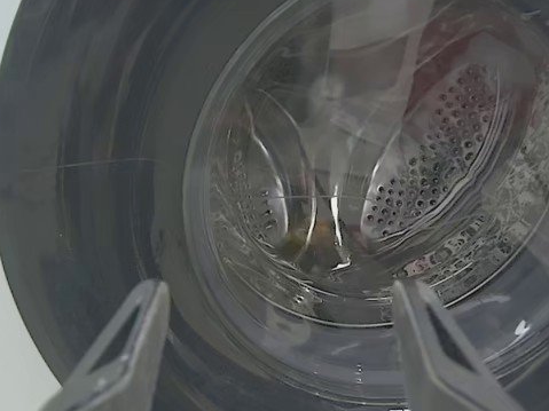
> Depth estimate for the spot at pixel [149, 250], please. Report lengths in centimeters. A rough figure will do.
34 centimeters.
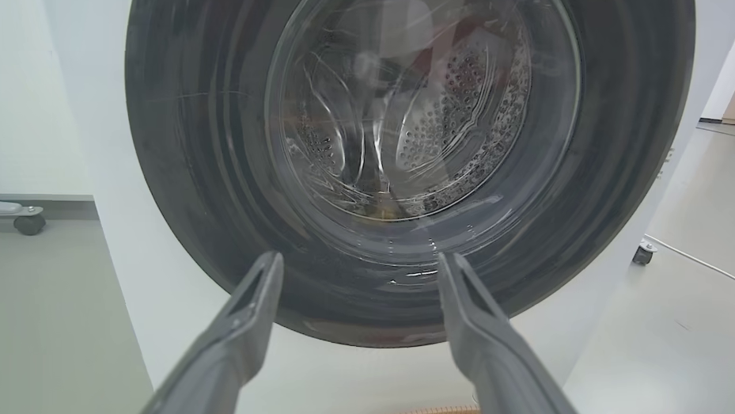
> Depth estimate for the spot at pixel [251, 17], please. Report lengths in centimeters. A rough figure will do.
29 centimeters.
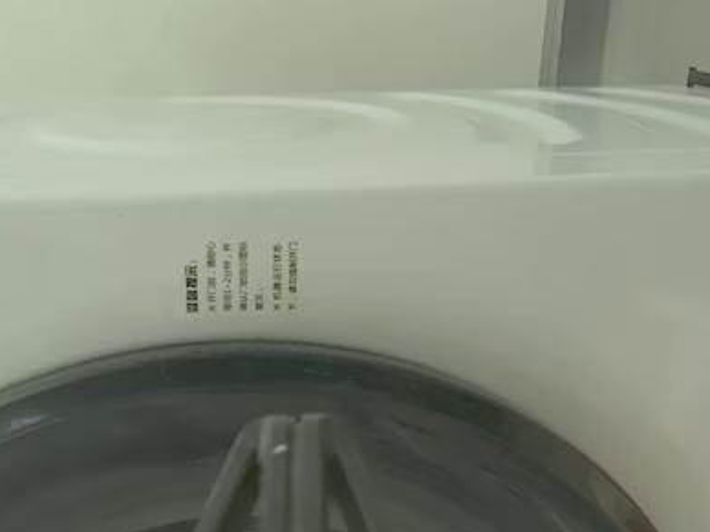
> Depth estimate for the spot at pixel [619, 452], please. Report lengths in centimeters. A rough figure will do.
45 centimeters.
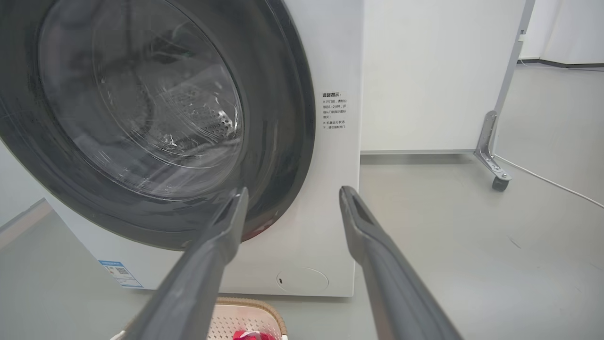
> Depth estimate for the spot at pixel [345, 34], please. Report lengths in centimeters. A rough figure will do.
27 centimeters.
